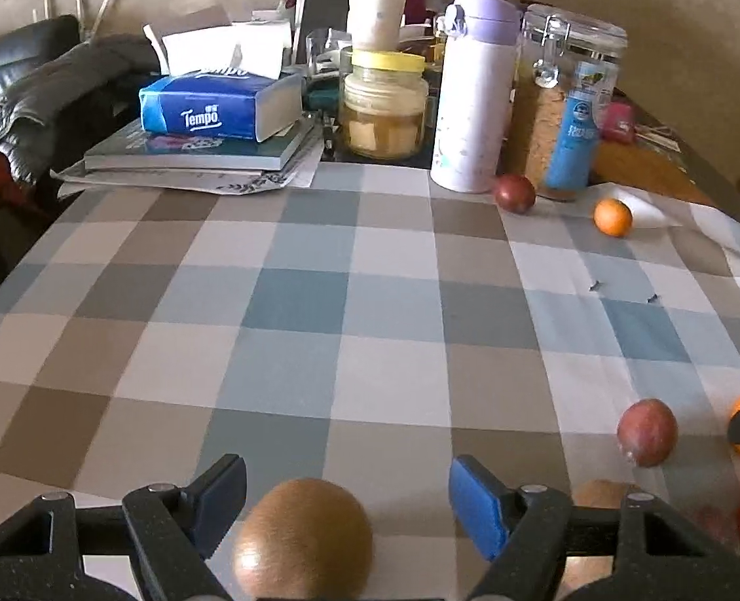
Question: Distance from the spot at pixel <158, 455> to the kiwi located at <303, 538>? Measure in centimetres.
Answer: Approximately 10.9 cm.

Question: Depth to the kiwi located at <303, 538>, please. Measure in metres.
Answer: 0.156 m.

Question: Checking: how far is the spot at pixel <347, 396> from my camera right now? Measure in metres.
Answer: About 0.263 m from the camera.

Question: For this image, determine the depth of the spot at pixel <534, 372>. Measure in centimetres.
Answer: Maybe 28.5 cm.

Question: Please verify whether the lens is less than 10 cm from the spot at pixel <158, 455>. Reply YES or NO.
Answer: NO

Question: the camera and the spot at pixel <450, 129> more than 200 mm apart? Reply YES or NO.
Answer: YES

